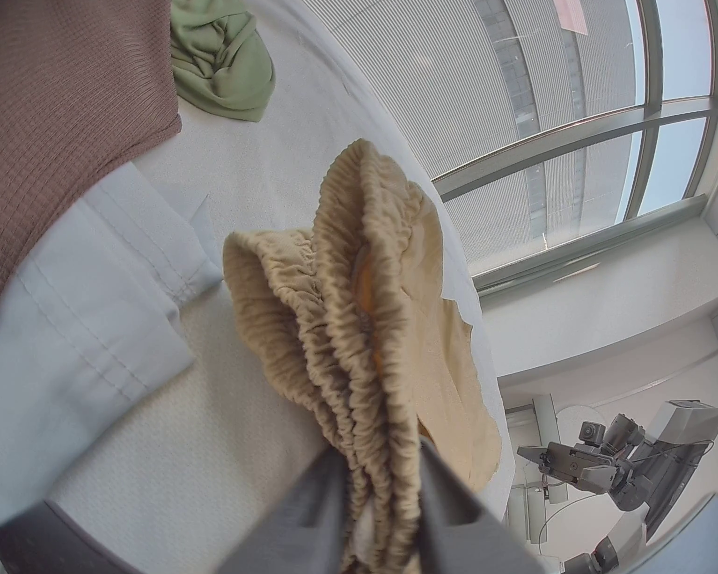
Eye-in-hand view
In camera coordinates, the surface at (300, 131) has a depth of 7.7 in.
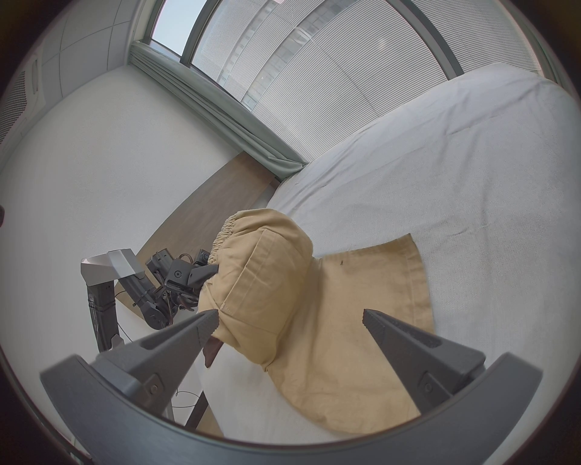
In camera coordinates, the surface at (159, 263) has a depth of 8.9 in.
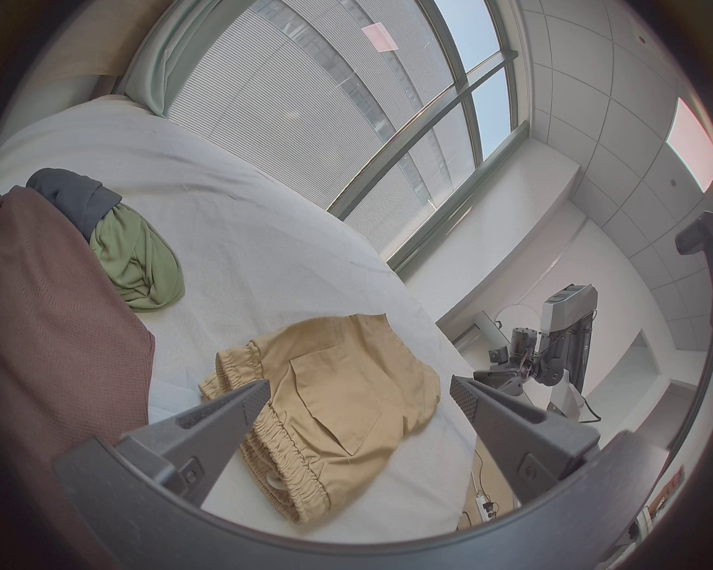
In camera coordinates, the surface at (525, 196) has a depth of 62.9 in.
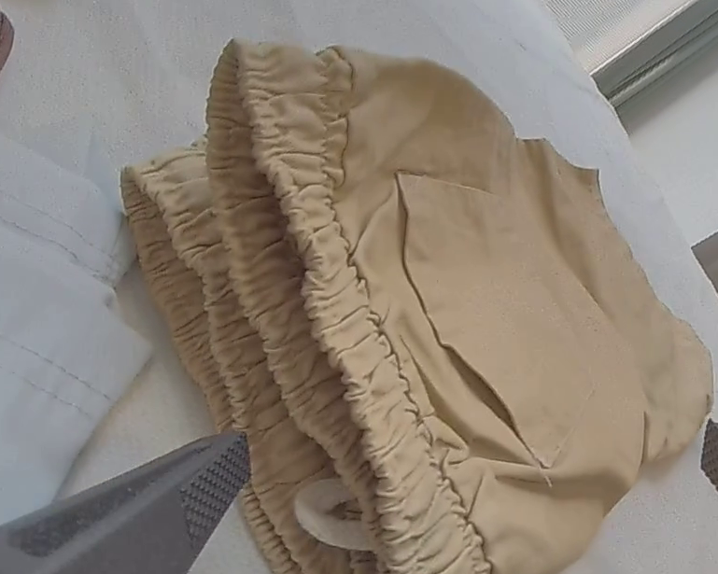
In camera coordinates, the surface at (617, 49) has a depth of 70.5 in.
